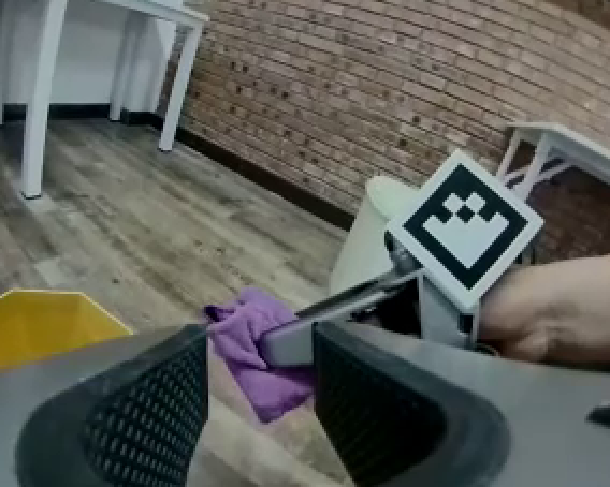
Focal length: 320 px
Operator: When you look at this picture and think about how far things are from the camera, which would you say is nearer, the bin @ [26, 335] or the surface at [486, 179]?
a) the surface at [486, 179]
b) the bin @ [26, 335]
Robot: a
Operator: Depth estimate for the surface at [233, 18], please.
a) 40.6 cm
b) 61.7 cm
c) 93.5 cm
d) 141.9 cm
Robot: d
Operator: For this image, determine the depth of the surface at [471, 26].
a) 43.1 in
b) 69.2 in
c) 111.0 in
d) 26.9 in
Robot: a
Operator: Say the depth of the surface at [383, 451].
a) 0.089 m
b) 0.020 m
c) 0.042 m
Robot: a
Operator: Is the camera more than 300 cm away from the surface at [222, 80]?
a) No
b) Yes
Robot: a
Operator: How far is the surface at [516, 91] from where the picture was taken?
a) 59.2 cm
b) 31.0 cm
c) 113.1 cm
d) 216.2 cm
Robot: c
